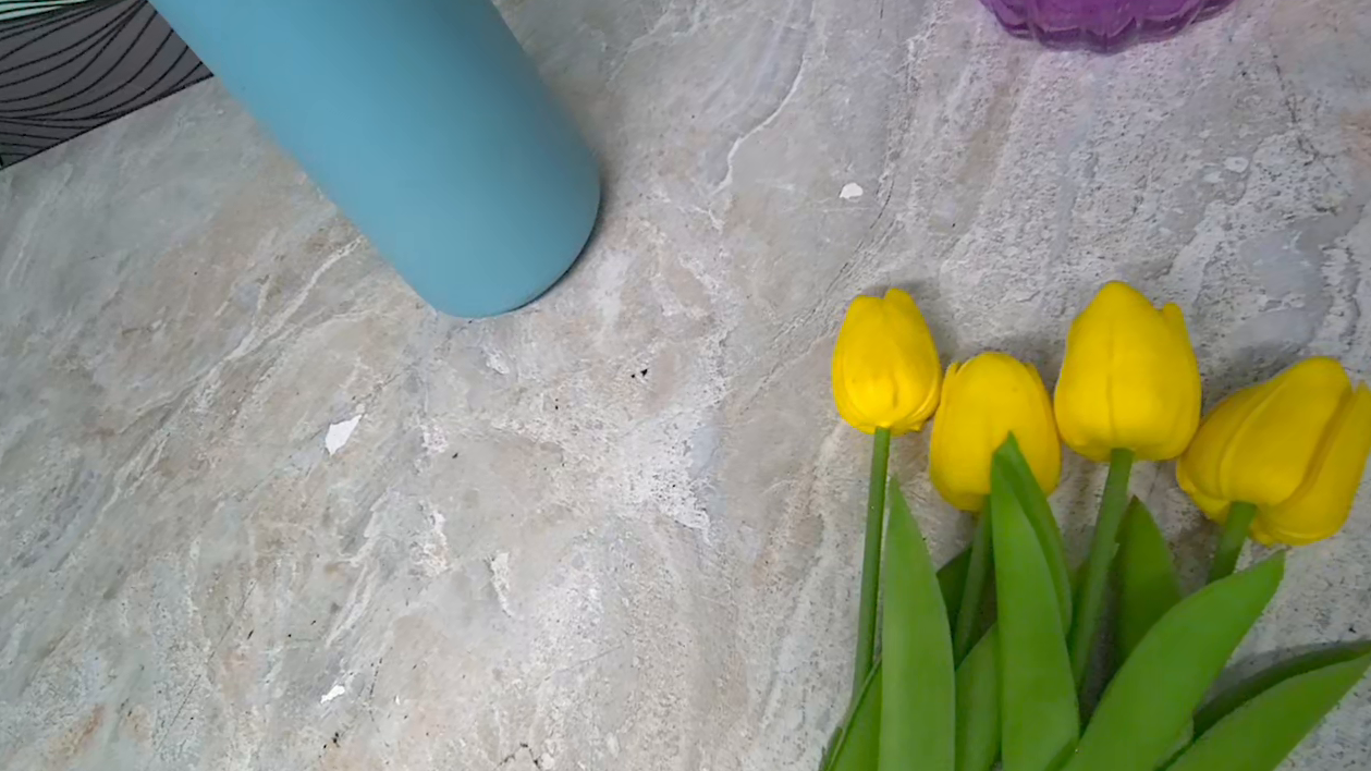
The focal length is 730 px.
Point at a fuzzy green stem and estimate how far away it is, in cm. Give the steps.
Location: (1122, 456)
Edges: (1073, 672), (1125, 449)
Apparent size = √((1125 − 1073)² + (672 − 449)²) = 229 px
Actual size ≈ 5.8 cm
Distance = focal length × actual size / apparent size = 730 × 5.8 / 229 = 18.5 cm
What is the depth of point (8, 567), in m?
0.407
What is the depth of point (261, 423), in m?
0.376
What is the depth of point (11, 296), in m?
0.536
